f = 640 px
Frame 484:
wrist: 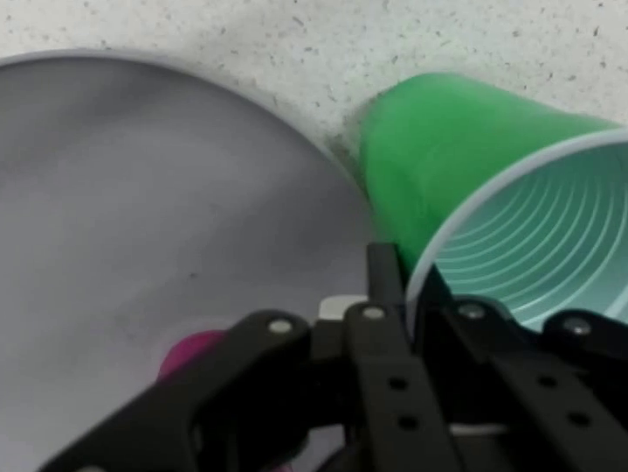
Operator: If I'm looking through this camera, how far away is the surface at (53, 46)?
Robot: 9.6 in, roughly.
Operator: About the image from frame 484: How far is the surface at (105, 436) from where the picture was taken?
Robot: Close to 3.6 in.
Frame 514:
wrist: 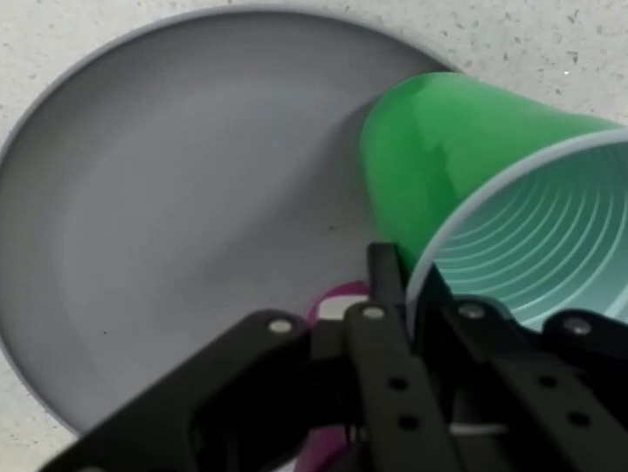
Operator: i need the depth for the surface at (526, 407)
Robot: About 3.7 in from the camera.
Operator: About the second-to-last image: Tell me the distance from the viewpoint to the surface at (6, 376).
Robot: The depth is 12.6 in.
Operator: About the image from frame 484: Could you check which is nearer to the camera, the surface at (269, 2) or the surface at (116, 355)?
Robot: The closer one is the surface at (269, 2).
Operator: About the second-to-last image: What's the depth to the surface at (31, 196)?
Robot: It's 10.7 in away.
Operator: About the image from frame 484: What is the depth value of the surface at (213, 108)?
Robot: Roughly 10.1 in from the viewpoint.
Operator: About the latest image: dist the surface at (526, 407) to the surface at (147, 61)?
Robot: Somewhere around 8.3 in.
